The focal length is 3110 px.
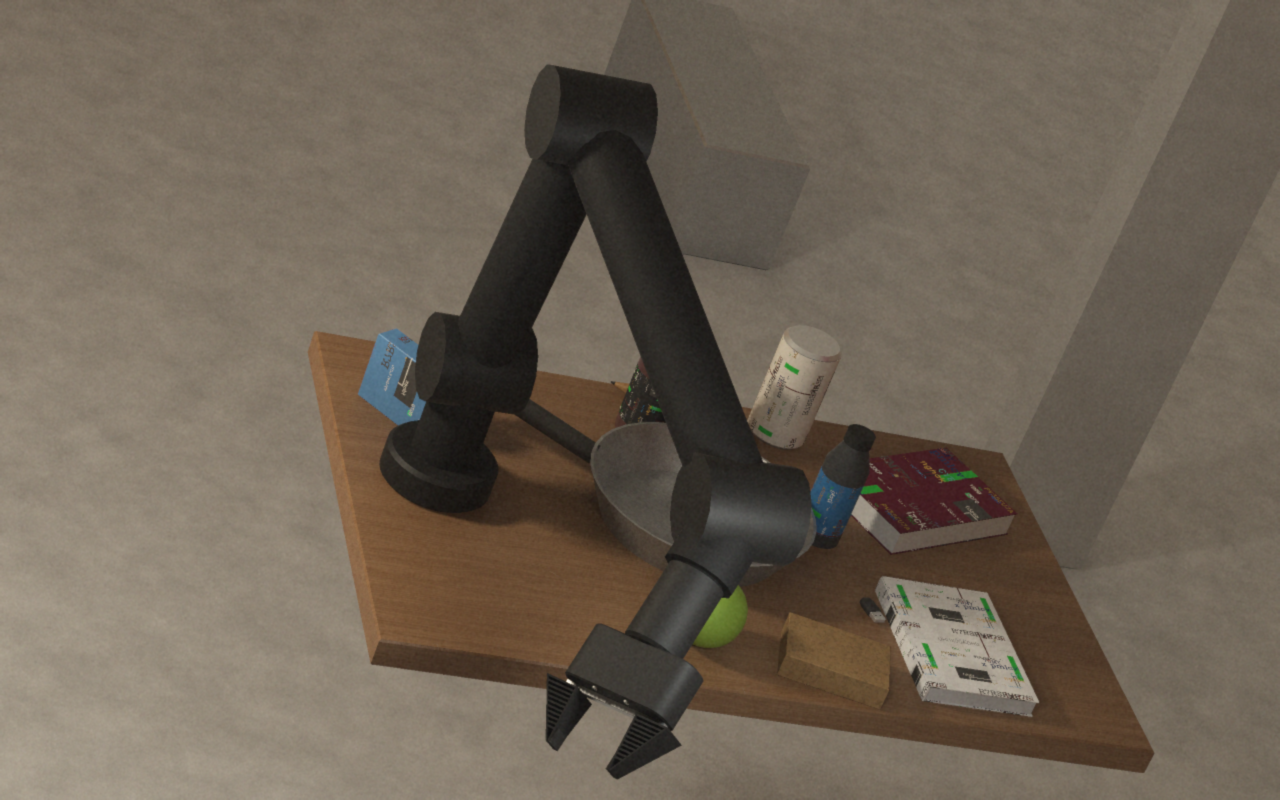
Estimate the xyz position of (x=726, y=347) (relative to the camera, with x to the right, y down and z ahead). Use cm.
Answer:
(13.7, -8.3, 491.1)

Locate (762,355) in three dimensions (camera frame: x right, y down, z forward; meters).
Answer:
(0.194, -0.071, 4.929)

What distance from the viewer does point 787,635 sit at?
2.980m

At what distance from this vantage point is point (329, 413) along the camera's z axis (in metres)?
3.100

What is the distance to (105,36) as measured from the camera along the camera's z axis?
510.0cm

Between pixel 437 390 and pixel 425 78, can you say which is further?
pixel 425 78

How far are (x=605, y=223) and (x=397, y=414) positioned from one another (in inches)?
18.36

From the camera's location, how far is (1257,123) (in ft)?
14.074

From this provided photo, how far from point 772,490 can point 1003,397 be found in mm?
2490

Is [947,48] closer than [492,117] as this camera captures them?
No

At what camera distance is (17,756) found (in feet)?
11.595

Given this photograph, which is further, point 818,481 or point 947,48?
point 947,48

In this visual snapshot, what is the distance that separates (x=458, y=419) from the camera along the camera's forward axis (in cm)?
297.5

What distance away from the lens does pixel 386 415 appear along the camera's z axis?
311.7 centimetres

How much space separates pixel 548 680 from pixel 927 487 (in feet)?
2.590

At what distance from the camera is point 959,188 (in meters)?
5.724

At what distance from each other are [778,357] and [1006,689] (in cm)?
46.4
